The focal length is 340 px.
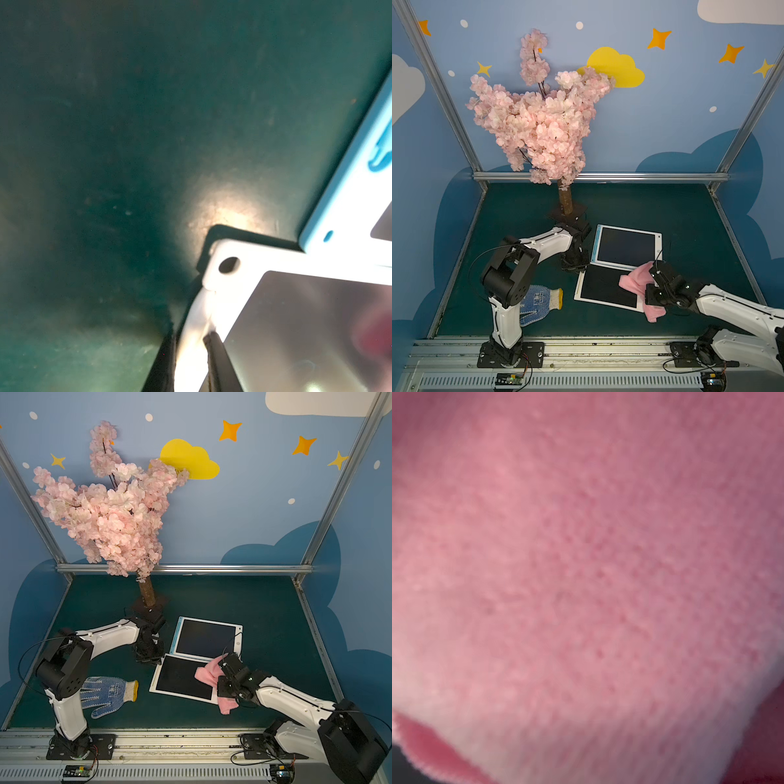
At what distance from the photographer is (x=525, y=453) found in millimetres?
48

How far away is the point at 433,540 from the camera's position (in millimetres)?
49

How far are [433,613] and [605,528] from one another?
27mm

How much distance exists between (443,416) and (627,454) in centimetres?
2.5

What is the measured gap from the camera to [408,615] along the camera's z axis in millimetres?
50

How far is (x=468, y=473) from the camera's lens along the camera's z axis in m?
0.048

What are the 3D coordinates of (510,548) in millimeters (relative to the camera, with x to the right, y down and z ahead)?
(-11, -5, 48)

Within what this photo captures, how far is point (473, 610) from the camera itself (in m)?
0.049

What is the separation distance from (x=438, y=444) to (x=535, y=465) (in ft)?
0.044

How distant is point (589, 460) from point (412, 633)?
0.111 feet

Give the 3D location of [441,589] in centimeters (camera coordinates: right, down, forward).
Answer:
(-2.0, 0.0, 4.9)

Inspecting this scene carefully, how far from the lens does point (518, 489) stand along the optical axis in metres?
0.048

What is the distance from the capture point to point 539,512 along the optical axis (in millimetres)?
48

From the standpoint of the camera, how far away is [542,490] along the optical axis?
4.8 cm

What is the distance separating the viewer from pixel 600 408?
0.047 metres

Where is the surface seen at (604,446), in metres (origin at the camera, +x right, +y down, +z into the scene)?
(0.002, -0.019, 0.048)
